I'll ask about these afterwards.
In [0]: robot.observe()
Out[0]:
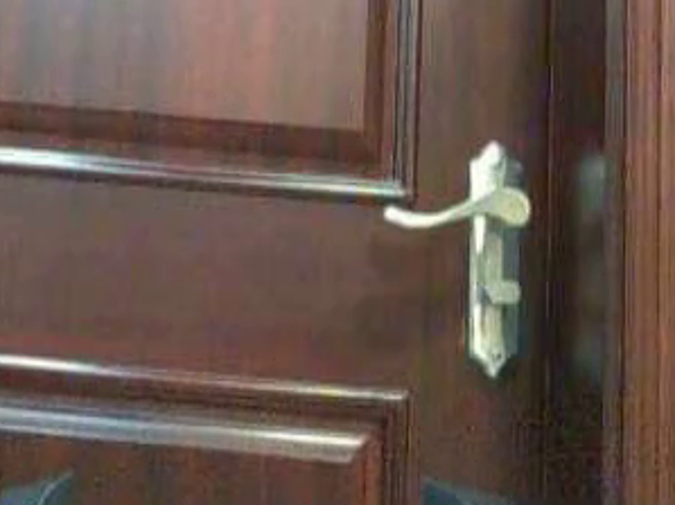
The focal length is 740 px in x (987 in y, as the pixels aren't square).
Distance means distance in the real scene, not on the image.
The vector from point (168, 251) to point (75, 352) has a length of 10.4 centimeters.
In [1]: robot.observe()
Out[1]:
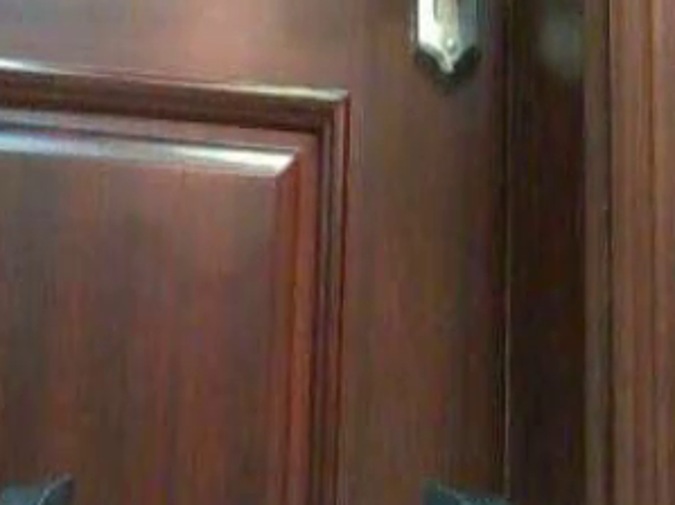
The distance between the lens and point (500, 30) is 55.8 centimeters.
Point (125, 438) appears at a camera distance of 47.6 centimeters.
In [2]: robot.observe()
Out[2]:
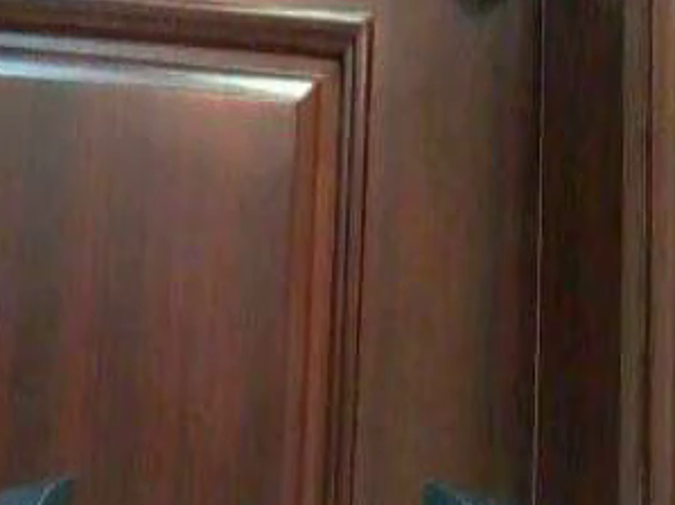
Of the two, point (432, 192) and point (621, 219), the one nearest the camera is point (621, 219).
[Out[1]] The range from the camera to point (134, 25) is 50.2 centimeters.
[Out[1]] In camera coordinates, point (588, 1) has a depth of 46.9 centimeters.
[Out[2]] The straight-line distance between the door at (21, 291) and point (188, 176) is 12.4 centimeters.
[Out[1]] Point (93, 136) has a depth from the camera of 49.0 centimeters.
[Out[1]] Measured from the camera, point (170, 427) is 48.4 centimeters away.
